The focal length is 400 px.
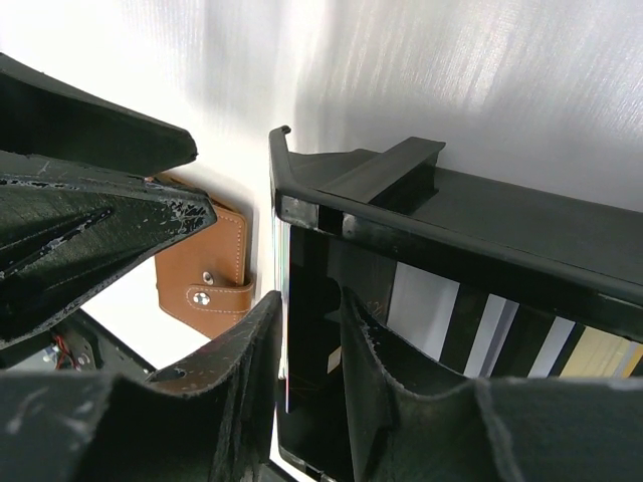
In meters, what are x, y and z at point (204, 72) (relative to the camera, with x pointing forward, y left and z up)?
(0.200, 0.060, 0.088)

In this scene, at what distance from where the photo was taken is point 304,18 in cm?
16.0

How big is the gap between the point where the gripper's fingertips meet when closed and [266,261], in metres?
0.089

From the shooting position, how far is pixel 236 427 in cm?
6.2

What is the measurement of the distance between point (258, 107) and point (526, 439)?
18.6 centimetres

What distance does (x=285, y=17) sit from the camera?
0.164 m

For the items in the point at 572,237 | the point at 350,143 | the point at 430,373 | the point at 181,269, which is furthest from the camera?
the point at 181,269

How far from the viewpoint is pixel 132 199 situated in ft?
0.421

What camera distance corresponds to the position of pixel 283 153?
0.124 meters

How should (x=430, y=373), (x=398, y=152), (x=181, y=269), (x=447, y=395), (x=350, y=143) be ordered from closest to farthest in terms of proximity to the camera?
(x=447, y=395) < (x=430, y=373) < (x=398, y=152) < (x=350, y=143) < (x=181, y=269)

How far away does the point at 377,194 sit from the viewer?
0.349 feet

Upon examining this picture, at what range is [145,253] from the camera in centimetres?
14.2

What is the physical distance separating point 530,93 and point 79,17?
0.253m

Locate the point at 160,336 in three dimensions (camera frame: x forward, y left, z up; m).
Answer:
(0.351, 0.144, -0.083)

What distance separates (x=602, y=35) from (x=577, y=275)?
0.085 meters

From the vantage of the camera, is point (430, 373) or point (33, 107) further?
point (33, 107)

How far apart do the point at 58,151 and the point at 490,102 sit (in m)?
0.170

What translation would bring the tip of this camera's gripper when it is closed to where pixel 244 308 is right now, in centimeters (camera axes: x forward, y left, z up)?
(9.6, 4.4, -2.0)

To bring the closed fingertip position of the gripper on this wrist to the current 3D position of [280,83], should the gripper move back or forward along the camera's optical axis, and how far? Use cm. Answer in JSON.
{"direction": "forward", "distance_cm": 3.0}

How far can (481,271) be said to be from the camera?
3.32 inches

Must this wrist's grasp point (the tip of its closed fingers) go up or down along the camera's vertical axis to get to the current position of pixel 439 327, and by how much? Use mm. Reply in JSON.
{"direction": "down", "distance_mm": 20}

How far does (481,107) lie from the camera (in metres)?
0.140

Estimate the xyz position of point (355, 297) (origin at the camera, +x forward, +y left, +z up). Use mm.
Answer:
(133, -11, -18)

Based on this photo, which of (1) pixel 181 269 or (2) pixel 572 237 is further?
(1) pixel 181 269

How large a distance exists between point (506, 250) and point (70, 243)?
0.130m

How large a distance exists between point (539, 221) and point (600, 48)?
0.185 ft

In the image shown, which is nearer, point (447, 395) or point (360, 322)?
point (447, 395)
